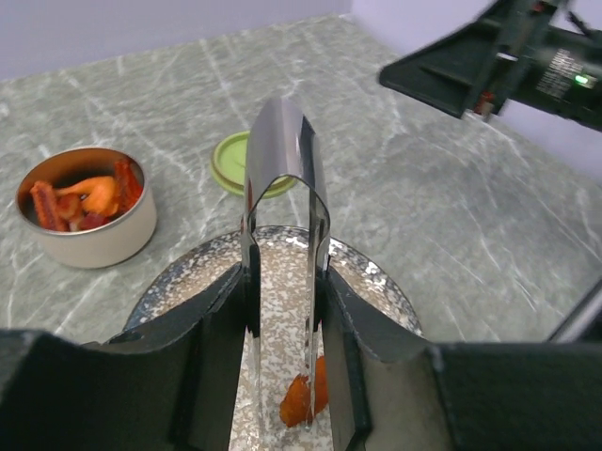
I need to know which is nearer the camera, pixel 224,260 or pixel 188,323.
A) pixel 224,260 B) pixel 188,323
B
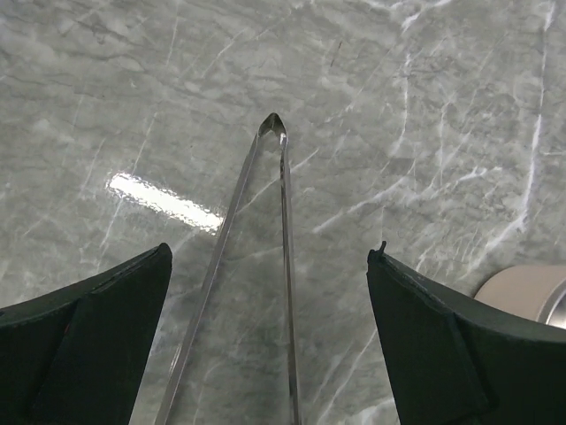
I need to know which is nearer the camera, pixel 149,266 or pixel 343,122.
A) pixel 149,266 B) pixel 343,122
A
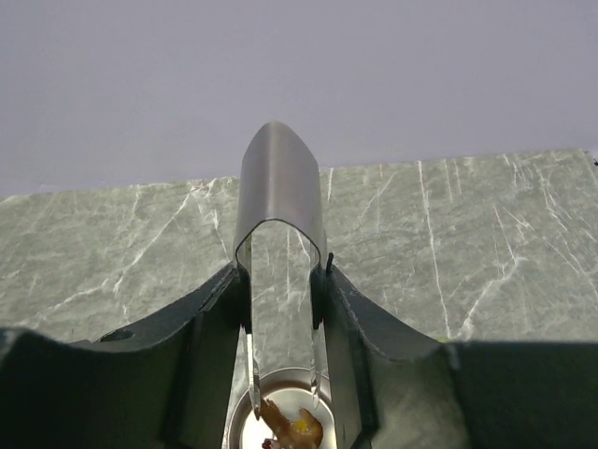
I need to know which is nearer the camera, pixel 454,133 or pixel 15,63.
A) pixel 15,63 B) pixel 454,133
A
